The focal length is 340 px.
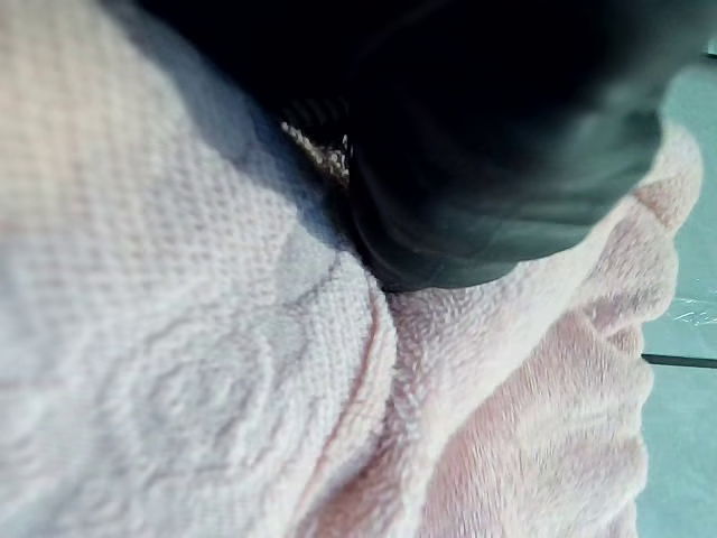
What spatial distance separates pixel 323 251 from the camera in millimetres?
68

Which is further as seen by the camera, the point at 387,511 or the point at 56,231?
the point at 387,511

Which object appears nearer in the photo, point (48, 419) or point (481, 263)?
point (48, 419)

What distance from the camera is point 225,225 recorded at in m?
0.064

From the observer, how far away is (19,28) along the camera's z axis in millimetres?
40

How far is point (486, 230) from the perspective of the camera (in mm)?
65

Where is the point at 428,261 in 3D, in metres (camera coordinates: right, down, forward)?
(0.012, -0.004, 0.067)

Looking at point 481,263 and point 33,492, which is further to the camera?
point 481,263

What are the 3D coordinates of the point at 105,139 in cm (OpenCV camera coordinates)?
(-4.0, -2.1, 5.1)

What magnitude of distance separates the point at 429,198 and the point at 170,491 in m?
0.068

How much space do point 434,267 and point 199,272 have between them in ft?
0.144

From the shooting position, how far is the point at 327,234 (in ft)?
0.225

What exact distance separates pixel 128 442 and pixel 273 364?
2.5 cm

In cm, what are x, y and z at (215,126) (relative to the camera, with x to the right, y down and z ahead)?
(-2.7, -2.8, 6.1)

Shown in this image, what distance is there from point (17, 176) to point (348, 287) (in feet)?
0.167

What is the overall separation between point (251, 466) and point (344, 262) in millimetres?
42

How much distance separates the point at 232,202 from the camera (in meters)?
0.065

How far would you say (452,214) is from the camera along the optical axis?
0.205 ft

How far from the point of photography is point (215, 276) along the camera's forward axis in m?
0.064

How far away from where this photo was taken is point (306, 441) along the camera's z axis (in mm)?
68
